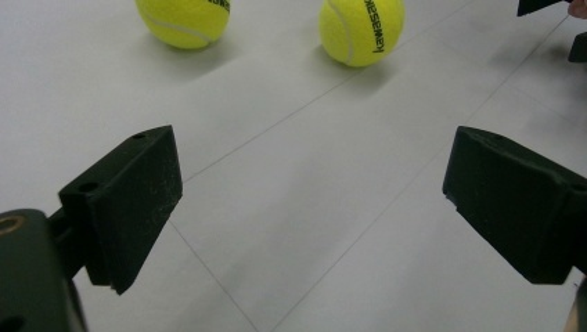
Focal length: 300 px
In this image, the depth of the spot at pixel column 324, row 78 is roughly 0.244 m.
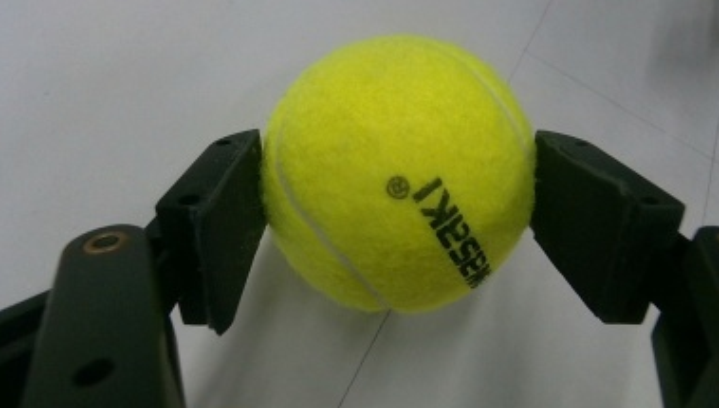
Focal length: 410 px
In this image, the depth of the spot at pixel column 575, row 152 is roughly 0.087 m.
